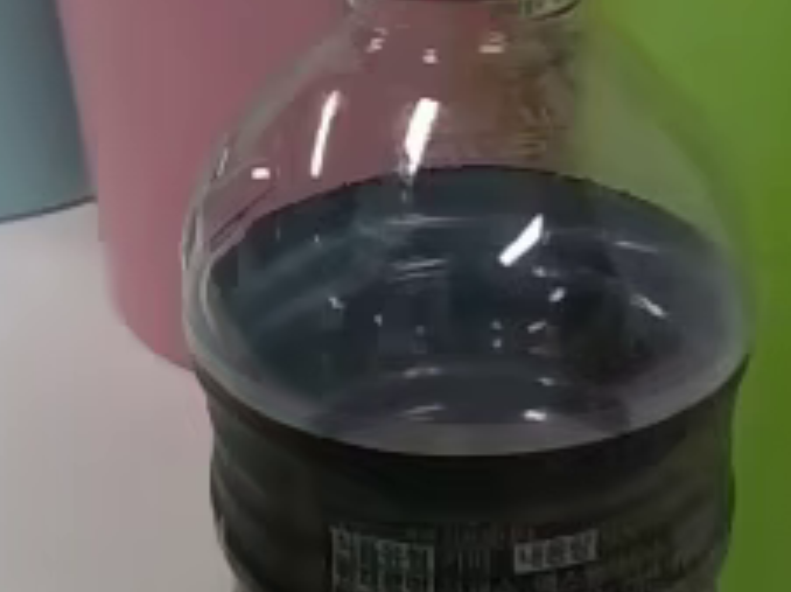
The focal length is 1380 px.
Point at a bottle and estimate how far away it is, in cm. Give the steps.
Position in the image: (470, 366)
Edges: (215, 429), (742, 351)
Apparent size = sqrt((742 - 215)**2 + (429 - 351)**2) = 533 px
Real size ~ 6.0 cm
Distance from the camera = focal length * real size / apparent size = 1380 * 6.0 / 533 = 15.5 cm
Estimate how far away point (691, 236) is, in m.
0.154
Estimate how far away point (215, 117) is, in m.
0.325
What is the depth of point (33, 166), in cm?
44.6
